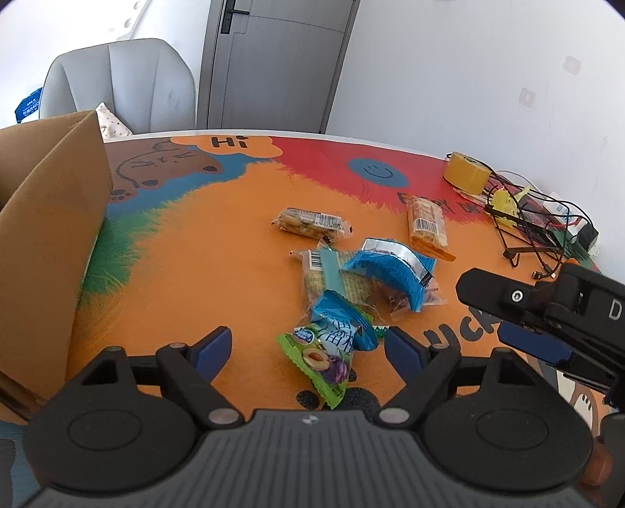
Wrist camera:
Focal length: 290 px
The spot at pixel (133,214) to the barcode at (316,261), how far?
=> About 0.176 m.
Depth-wise, the spot at pixel (361,292) or the spot at pixel (133,214): which comes first?
=> The spot at pixel (361,292).
How far apart are the spot at pixel (552,256) and the spot at pixel (460,67) in real space, point to point?
=> About 0.825 m.
Please tell me the depth of the spot at pixel (552,256) as seen from the camera.
=> About 0.364 m.
